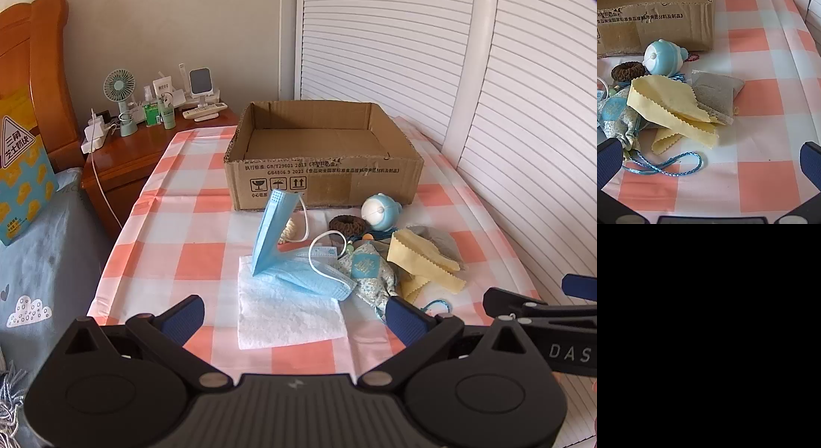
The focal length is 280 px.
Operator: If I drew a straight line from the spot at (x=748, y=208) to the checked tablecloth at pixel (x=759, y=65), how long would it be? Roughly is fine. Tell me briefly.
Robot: About 19 cm.
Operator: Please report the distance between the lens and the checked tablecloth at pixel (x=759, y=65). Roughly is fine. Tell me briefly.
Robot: Approximately 35 cm.
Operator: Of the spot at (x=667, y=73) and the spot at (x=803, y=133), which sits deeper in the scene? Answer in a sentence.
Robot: The spot at (x=667, y=73) lies farther out.
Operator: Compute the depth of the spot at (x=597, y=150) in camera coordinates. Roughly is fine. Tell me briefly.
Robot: Looks like 12 cm.
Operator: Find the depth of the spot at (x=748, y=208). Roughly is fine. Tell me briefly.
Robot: 23 cm, roughly.
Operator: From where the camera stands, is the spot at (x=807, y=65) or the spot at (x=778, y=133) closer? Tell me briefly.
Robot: Should be the spot at (x=778, y=133).
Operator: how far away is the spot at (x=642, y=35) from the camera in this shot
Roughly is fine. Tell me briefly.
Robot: 34 cm or so.
